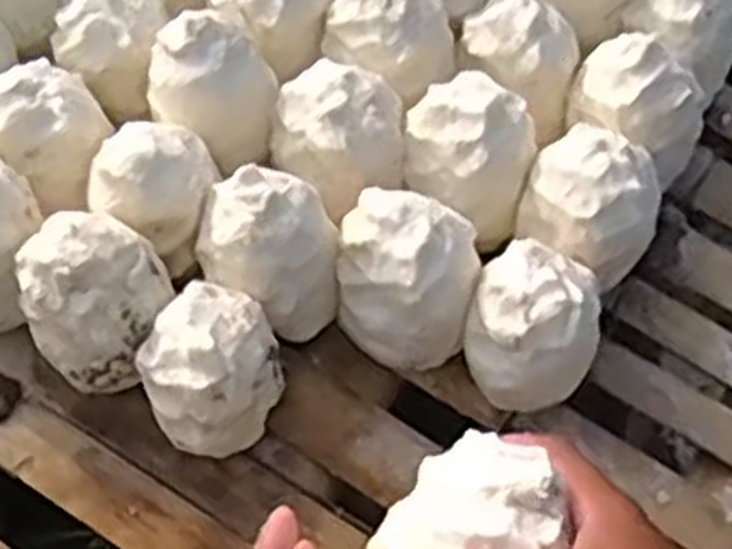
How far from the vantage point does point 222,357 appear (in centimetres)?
59.2

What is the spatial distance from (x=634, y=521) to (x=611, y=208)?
0.246 m

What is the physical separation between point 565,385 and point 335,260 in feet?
0.520

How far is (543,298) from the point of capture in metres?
0.642

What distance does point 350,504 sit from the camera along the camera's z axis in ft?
2.238

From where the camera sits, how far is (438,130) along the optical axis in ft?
2.254

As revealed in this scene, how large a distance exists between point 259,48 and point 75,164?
14.8 cm

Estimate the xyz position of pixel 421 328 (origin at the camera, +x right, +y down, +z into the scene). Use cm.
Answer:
(3.3, 3.3, 66.7)

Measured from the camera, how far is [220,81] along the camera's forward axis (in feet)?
2.182

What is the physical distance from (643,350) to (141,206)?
350mm

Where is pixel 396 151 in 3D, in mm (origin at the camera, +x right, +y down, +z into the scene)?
(18, -76, 684)

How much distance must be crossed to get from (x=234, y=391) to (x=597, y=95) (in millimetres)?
311

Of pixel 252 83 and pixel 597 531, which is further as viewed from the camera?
pixel 252 83

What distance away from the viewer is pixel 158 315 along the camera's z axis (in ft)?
2.039

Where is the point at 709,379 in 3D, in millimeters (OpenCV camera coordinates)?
(228, 70, 758)

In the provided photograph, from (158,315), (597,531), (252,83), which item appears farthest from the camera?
(252,83)

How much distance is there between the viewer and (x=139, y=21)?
0.698 m

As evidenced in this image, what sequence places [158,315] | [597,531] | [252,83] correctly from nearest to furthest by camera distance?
1. [597,531]
2. [158,315]
3. [252,83]

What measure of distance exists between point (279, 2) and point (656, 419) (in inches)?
14.40

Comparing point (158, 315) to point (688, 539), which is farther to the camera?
point (688, 539)

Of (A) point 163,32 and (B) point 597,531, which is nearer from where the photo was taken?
(B) point 597,531

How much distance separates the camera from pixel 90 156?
0.662 metres

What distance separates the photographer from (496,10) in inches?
29.27
